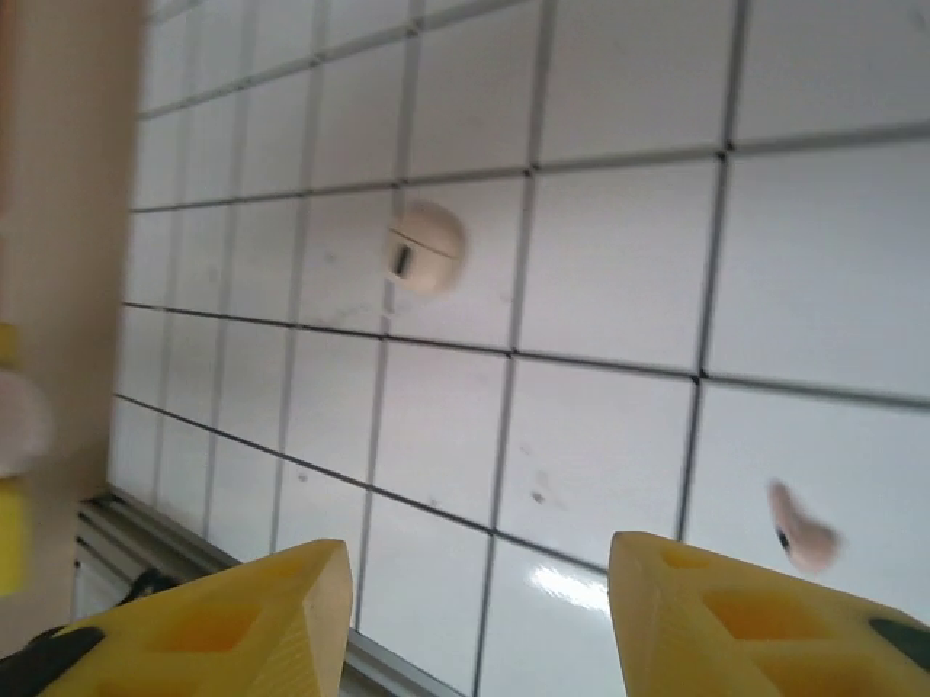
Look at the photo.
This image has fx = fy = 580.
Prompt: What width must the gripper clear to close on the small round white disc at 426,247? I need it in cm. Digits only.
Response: 4.7

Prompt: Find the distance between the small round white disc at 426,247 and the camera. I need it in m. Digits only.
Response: 0.327

